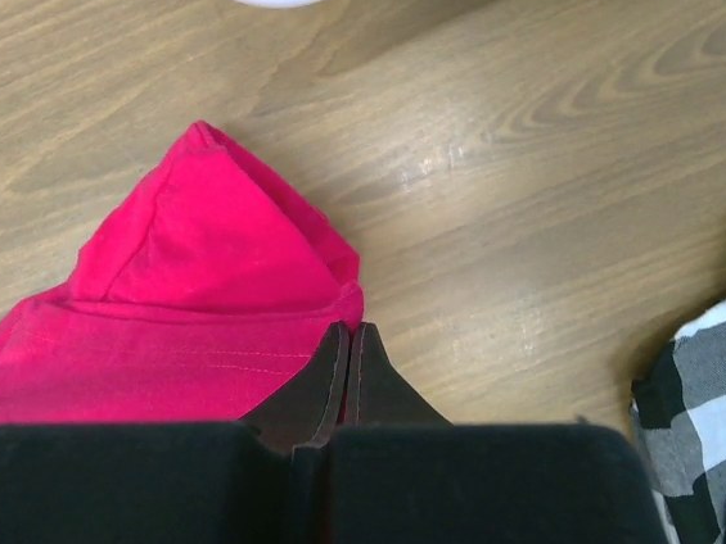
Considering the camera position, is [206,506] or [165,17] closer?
[206,506]

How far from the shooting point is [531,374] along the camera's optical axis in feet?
0.912

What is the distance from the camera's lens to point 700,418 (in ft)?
0.863

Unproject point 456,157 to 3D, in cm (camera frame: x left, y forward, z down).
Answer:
(-4.9, 26.2, -6.0)

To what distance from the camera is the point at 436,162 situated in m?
0.262

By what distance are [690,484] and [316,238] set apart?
0.235 metres

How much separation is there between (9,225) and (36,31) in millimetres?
101

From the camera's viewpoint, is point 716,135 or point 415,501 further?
point 716,135

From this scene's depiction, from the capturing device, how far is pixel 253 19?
0.253 metres

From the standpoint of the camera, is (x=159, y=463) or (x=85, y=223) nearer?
(x=159, y=463)

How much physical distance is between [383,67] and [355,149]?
0.143 ft

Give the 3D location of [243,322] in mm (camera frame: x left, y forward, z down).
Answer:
(60, 255, 25)

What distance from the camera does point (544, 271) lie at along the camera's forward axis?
27.0cm

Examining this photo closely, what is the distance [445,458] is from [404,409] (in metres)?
0.053

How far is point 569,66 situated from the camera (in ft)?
0.834

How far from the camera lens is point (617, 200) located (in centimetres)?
26.4

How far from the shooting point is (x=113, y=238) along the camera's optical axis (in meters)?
0.263

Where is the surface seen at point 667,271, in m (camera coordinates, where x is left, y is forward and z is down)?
(-0.166, 0.269, 0.000)

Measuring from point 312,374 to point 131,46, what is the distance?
0.230 m

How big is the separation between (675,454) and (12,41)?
0.400m

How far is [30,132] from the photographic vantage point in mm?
263
